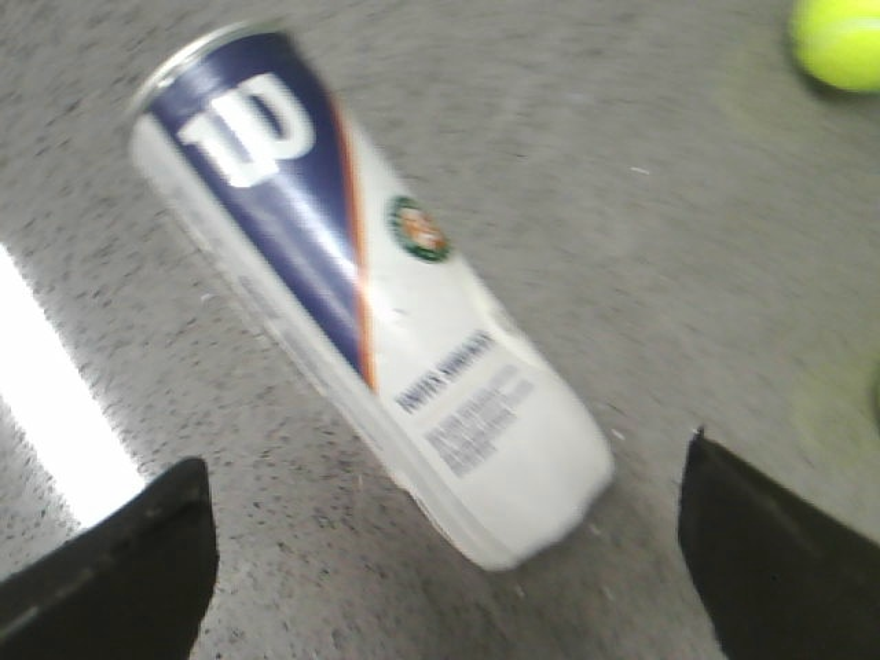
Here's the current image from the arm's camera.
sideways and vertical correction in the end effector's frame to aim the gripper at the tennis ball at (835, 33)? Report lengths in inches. 7.4 inches to the right, 3.2 inches up
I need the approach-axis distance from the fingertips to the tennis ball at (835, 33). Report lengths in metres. about 0.258 metres
